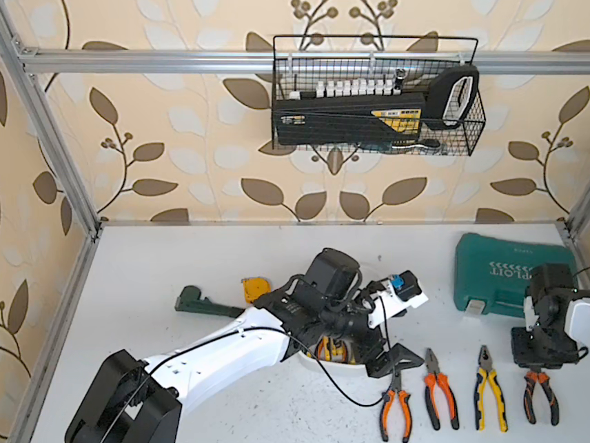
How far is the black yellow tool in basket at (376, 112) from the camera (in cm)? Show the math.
Opposite edges: (373, 78), (380, 146)
Actual size: about 11.2 cm
Size in pixels = sqrt((380 - 373)^2 + (146 - 78)^2) = 68 px
Focal length: about 510 px
Distance from the camera = focal length * actual size / size in pixels = 510 * 11.2 / 68 = 84.0 cm
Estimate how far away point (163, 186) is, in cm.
118.0
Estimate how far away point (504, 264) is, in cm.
107.8
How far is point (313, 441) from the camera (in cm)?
89.7
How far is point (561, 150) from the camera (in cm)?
110.6
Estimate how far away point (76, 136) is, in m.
1.087
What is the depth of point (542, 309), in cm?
74.6
